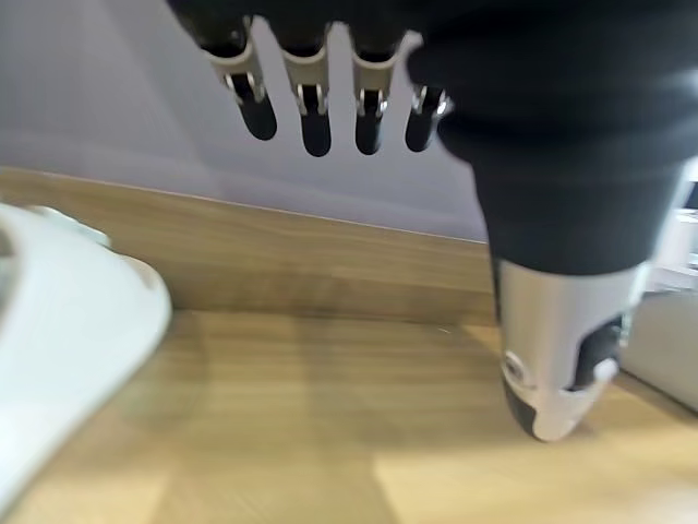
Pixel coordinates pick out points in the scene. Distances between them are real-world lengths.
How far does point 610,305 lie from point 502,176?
39mm

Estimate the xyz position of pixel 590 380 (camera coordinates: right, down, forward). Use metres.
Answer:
(0.060, 0.031, 0.084)

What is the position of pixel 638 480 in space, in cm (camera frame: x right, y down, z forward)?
(11.4, 9.0, 12.8)

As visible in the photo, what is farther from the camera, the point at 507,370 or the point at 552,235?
the point at 507,370

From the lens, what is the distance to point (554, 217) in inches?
2.46

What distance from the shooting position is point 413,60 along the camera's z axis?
62 millimetres

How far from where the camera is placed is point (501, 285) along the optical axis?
0.084 m

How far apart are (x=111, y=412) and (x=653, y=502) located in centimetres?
20.1

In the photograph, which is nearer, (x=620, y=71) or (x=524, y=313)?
(x=620, y=71)

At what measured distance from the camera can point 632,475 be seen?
0.430 ft

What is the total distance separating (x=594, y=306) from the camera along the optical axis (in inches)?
2.80

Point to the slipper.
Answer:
[60, 329]

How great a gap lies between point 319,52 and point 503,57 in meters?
0.074

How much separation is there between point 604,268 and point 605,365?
3.2cm

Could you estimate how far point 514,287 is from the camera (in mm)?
78

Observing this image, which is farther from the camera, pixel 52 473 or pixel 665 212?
pixel 52 473

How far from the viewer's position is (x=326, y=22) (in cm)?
7.7

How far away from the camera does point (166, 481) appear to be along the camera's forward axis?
9.2 centimetres
